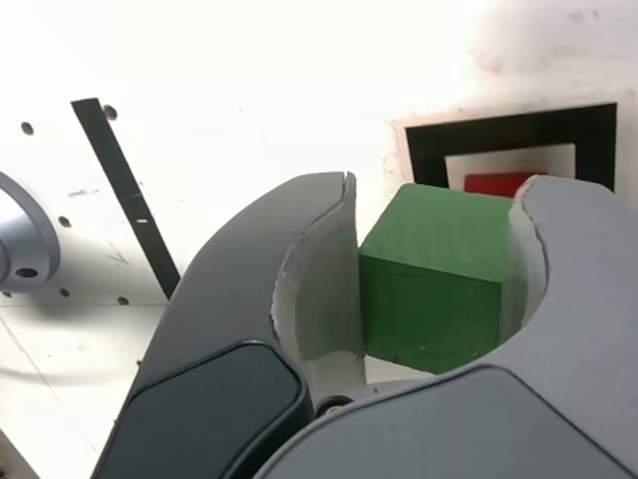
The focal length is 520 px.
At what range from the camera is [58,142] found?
0.33 meters

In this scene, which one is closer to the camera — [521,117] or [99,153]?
[521,117]

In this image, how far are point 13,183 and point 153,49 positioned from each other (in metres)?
0.15

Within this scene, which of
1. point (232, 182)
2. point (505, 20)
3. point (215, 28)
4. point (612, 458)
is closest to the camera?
point (612, 458)

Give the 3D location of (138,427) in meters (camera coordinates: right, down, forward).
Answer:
(-0.023, 0.024, 0.068)

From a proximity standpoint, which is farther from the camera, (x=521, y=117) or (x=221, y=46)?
(x=221, y=46)

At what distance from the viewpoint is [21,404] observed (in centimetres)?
51.8

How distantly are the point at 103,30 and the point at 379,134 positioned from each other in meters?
0.16

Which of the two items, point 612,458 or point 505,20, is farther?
point 505,20

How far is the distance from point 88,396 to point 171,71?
0.33m

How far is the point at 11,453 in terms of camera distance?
220.0 centimetres

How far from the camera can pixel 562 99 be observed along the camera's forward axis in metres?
0.23

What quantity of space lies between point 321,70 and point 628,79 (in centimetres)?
14.0

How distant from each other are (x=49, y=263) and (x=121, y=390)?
0.14m

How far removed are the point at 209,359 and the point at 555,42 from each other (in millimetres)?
210

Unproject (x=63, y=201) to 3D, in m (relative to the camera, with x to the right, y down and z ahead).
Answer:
(-0.169, -0.025, 0.351)

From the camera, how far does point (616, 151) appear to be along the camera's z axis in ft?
0.76

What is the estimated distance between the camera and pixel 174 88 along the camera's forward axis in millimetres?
281

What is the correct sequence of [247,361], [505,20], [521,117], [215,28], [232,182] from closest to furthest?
[247,361]
[505,20]
[521,117]
[215,28]
[232,182]

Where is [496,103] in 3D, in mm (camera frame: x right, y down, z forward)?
(84, -64, 235)

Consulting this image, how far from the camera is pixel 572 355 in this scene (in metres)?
0.06

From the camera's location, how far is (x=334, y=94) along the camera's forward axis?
25.6cm

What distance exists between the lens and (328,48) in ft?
0.80
